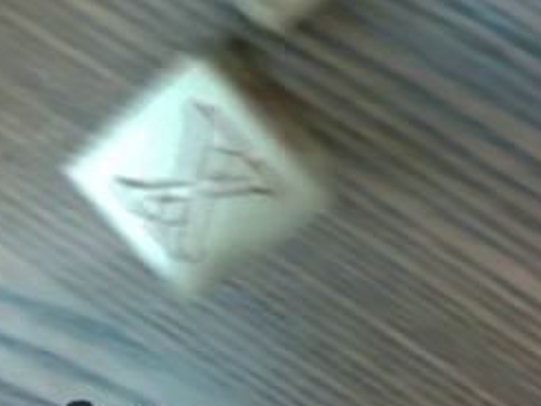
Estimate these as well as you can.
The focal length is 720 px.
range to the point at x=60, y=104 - 14.1 cm.
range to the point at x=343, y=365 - 15.1 cm.
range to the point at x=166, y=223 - 11.4 cm.
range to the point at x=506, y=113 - 13.6 cm.
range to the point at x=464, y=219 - 14.2 cm.
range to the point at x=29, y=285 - 15.2 cm.
